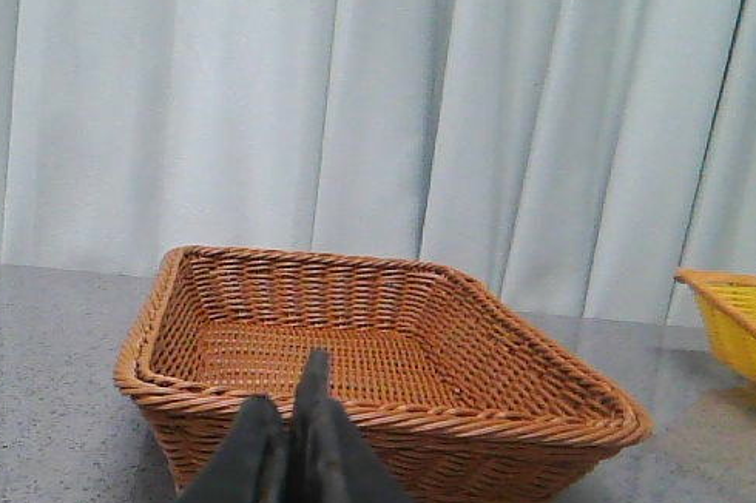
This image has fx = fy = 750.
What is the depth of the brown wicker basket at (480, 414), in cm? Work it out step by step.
True size ~ 23.8 cm
Edges: (120, 354), (645, 413)
Size in the image = sqrt((645 - 120)**2 + (413 - 354)**2) = 528 px
Depth = focal length * true size / size in the image = 750 * 23.8 / 528 = 33.8 cm
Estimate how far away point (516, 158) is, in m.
0.789
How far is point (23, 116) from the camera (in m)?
0.748
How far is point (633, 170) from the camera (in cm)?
79.5
